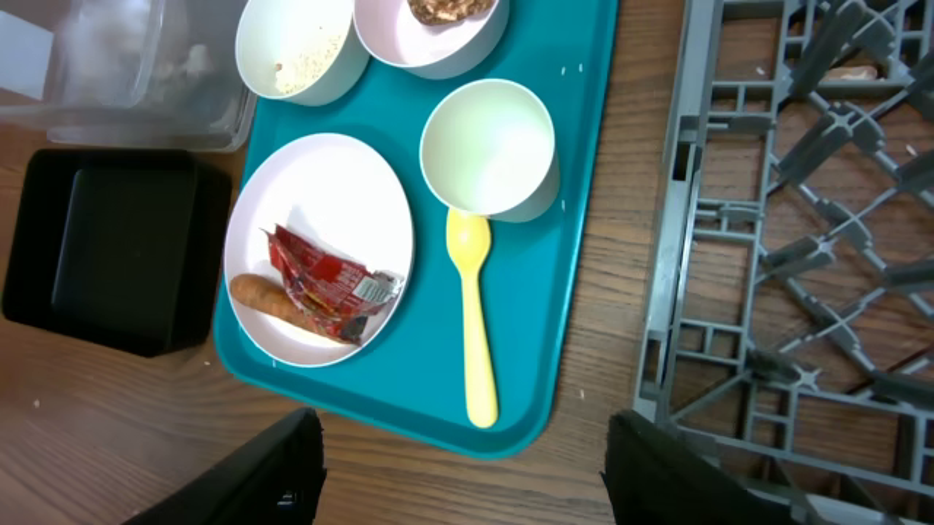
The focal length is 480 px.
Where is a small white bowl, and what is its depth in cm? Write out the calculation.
Location: (400, 38)
Opposite edges: (359, 39), (499, 39)
Span in pixels = 499 − 359 = 140 px
True span ≈ 10.2 cm
Distance = focal length × true span ÷ span in pixels = 480 × 10.2 ÷ 140 = 35.0 cm
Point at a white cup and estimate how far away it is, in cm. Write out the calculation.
Location: (488, 153)
Opposite edges: (421, 150), (555, 150)
Span in pixels = 555 − 421 = 134 px
True span ≈ 7.6 cm
Distance = focal length × true span ÷ span in pixels = 480 × 7.6 ÷ 134 = 27.2 cm
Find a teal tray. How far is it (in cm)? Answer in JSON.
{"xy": [394, 387], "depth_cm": 35.8}
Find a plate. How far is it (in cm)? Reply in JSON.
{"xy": [323, 190], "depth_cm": 39.7}
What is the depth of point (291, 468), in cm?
8.0
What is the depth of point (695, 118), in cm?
20.6
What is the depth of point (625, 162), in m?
0.314
